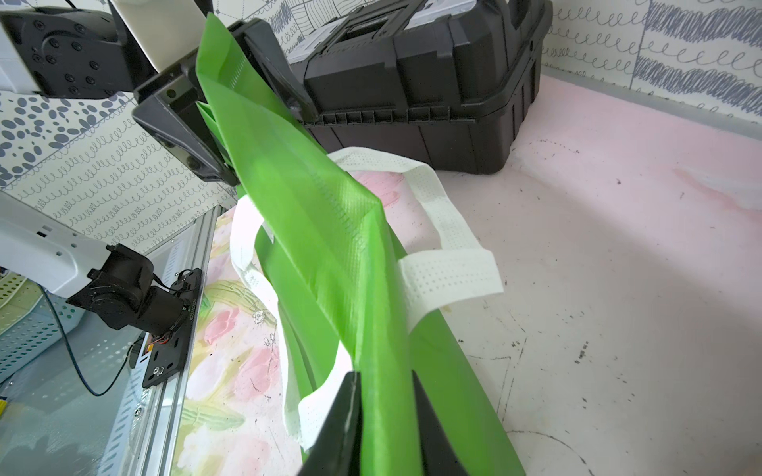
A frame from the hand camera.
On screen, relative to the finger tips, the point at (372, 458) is lower.
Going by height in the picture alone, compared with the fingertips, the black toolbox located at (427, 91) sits higher.
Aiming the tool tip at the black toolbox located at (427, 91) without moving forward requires 0.055m right and 0.086m up.
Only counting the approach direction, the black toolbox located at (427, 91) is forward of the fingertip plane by 0.285m.
